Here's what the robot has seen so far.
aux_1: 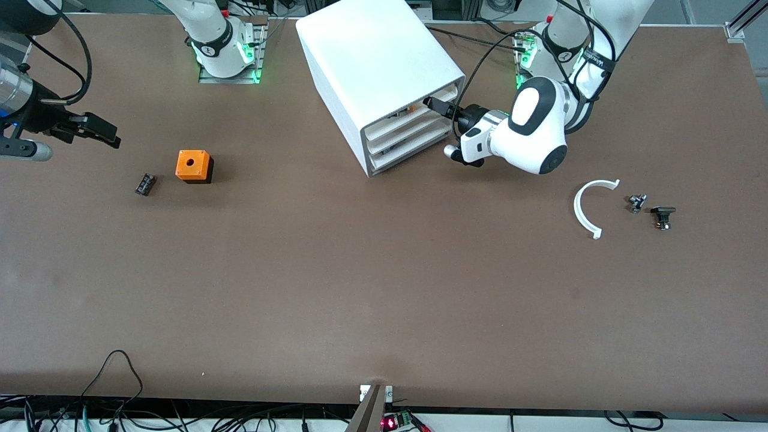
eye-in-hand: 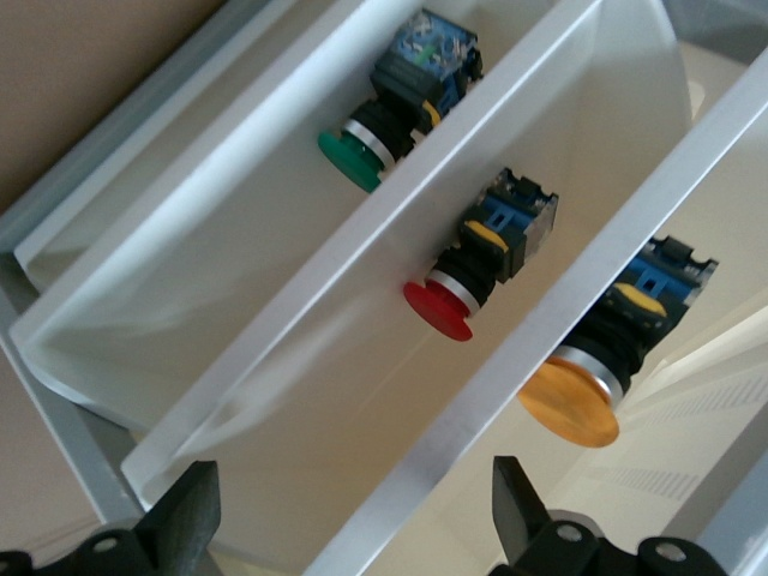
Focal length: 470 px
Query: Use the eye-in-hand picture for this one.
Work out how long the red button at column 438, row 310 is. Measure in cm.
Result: 3.4
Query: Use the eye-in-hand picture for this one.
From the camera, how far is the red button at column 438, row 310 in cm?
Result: 19.7
